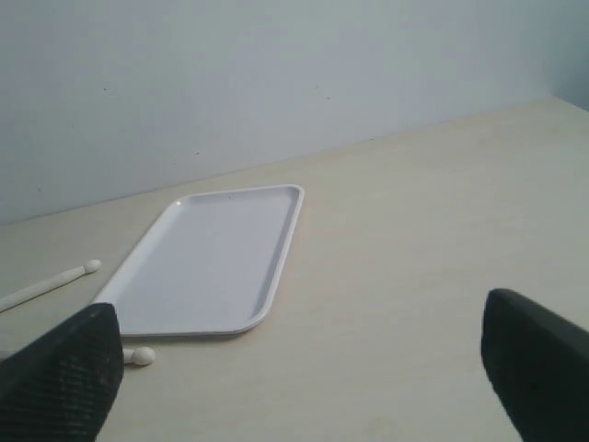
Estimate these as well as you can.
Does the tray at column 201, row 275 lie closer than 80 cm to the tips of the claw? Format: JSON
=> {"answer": true}
